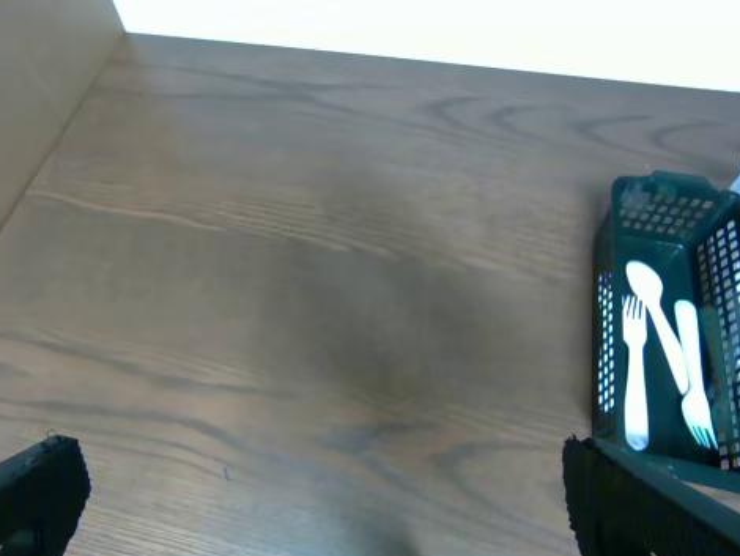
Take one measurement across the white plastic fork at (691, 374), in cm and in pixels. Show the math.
True size: about 15.0 cm
Opposite edges: (680, 301), (702, 446)
Apparent size = sqrt((702 - 680)^2 + (446 - 301)^2) = 147 px
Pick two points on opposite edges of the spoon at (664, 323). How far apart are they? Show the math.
True size: about 12.5 cm
Opposite edges: (636, 262), (687, 373)
Apparent size = sqrt((687 - 636)^2 + (373 - 262)^2) = 122 px
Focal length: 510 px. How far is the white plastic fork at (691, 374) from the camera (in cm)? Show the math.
Depth = focal length * true size / apparent size = 510 * 15.0 / 147 = 52.0 cm
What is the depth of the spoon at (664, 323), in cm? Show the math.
Depth = focal length * true size / apparent size = 510 * 12.5 / 122 = 52.3 cm
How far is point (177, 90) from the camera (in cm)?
76.4
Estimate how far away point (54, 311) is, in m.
0.599
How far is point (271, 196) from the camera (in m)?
0.656
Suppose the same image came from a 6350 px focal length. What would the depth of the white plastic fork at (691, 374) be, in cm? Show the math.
Depth = focal length * true size / apparent size = 6350 * 15.0 / 147 = 648.0 cm
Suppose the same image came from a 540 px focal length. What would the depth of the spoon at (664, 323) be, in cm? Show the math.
Depth = focal length * true size / apparent size = 540 * 12.5 / 122 = 55.3 cm
